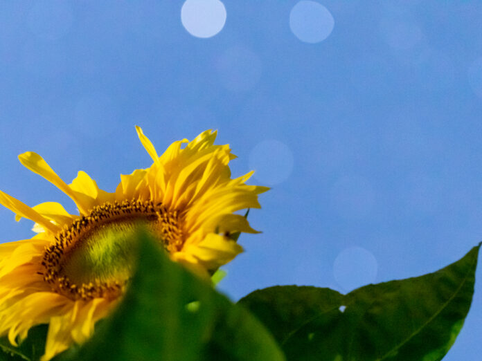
Operator: Work out how far the yellow petal at (14, 203) is from the camera's viewpoint. Roughly is fine. Reply in plain English.
Robot: Approximately 0.57 meters.
Operator: Does point (380, 330) or point (87, 233) sit farther from the camera? Reply in plain English.
Robot: Point (87, 233).
Operator: Determine whether the seed head center at (105, 247) is positioned farther from the camera than point (135, 299). (Y/N)
Robot: Y
Operator: Let me know the depth of point (18, 261). Roughly is fine. Reply in plain English.
Robot: 0.52 meters from the camera.
Operator: What is the true 3D distance from the yellow petal at (14, 203) to the seed head center at (105, 247)? Roughly is fine. Reply in plain English.
Robot: About 0.07 meters apart.
